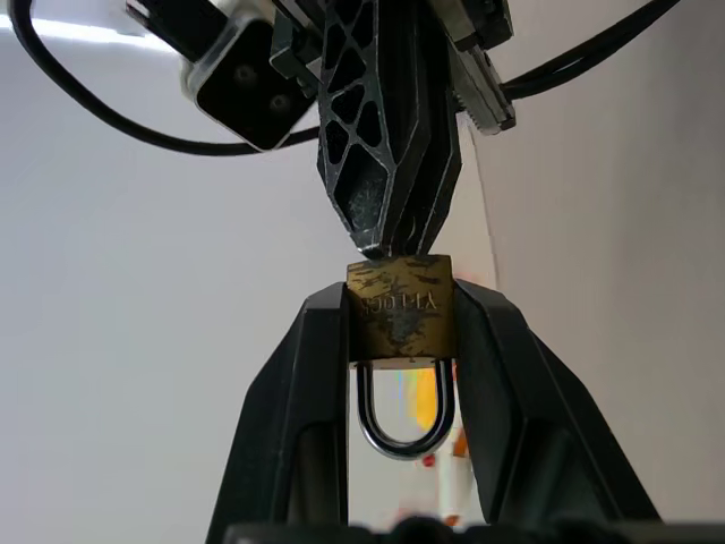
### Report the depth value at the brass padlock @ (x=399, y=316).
9.1 centimeters

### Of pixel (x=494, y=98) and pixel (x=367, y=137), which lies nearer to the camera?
Pixel (x=367, y=137)

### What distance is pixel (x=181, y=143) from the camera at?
17.9 centimeters

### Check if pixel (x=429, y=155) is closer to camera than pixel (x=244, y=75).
Yes

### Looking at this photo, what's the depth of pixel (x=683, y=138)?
19.5 centimeters

